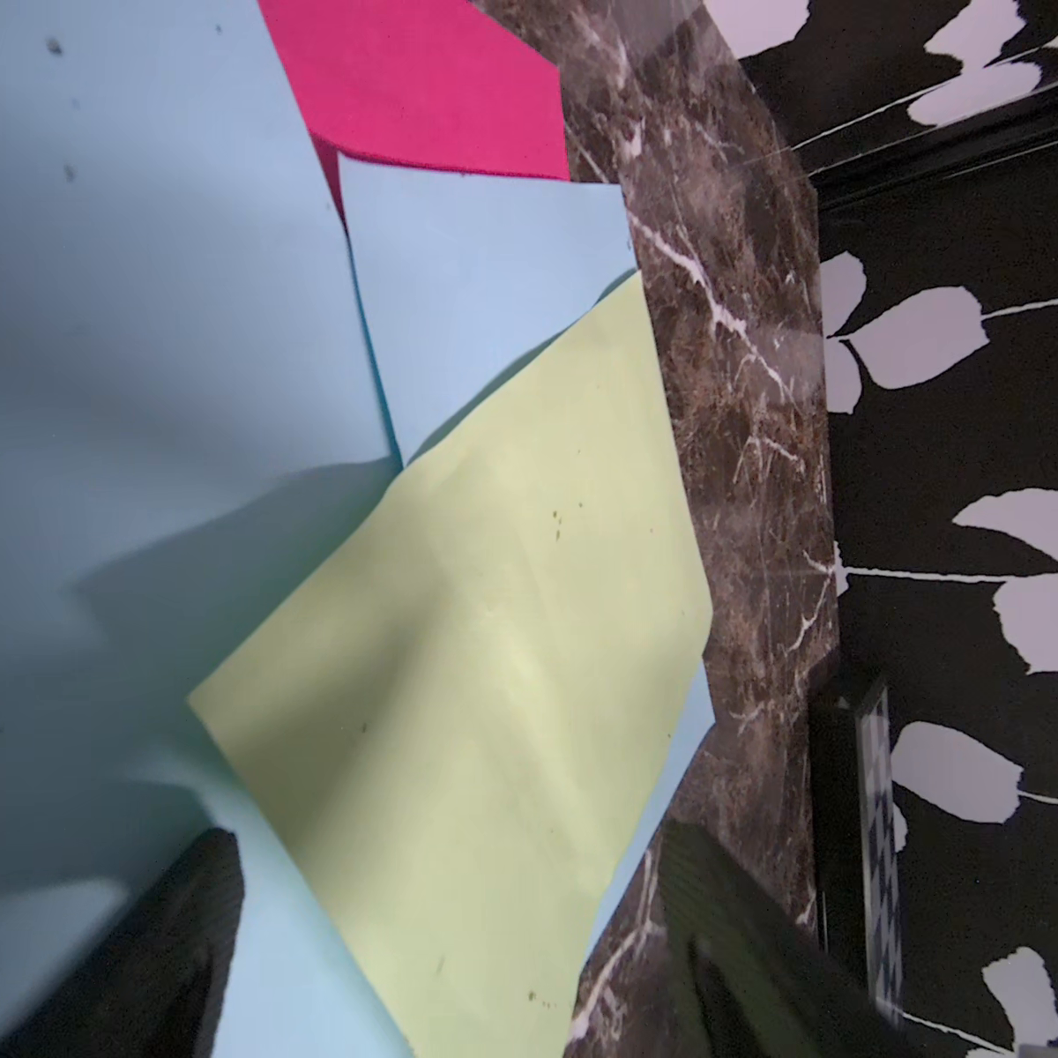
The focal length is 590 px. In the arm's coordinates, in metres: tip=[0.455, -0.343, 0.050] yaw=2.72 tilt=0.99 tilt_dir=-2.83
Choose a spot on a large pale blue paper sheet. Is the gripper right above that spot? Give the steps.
Large pale blue paper sheet: at (484, 258)
Going straight down, the gripper lands at: (345, 812)
Offset right in the picture ≈ 0.039 m
Offset up in the picture ≈ 0.117 m
Picture right, in the arm's axes = (cos(yaw), sin(yaw)) = (cos(2.72), sin(2.72)) = (-0.912, 0.409)
Picture up, in the arm's axes = (-sin(yaw), cos(yaw)) = (-0.409, -0.912)
Move = offset right × picture right + offset up × picture up = 0.039 × (-0.912, 0.409) + 0.117 × (-0.409, -0.912) = (-0.083, -0.091) m
Target = tip + move = (0.455, -0.343) + (-0.083, -0.091) = (0.372, -0.434) m
Length of the move = √((-0.083)² + (-0.091)²) = 0.123 m
Lined up (within 0.02 m)? 0.123 ≥ 0.02, so no
